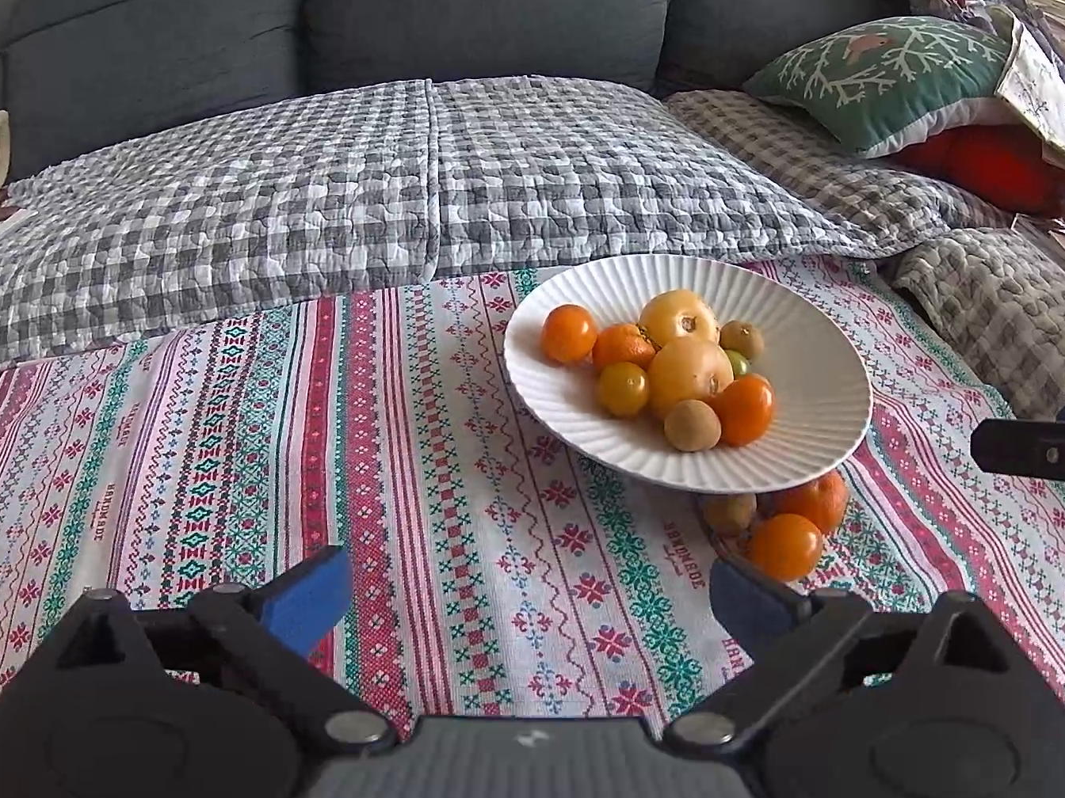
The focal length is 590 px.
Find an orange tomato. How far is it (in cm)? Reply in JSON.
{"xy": [569, 334], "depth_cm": 32.2}
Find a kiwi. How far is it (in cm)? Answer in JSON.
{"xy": [692, 427], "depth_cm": 28.4}
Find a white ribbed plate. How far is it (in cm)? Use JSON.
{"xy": [811, 362], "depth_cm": 33.5}
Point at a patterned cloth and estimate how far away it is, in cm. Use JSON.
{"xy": [868, 198], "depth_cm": 48.6}
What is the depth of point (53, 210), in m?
0.531
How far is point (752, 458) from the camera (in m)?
0.283
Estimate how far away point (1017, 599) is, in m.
0.236
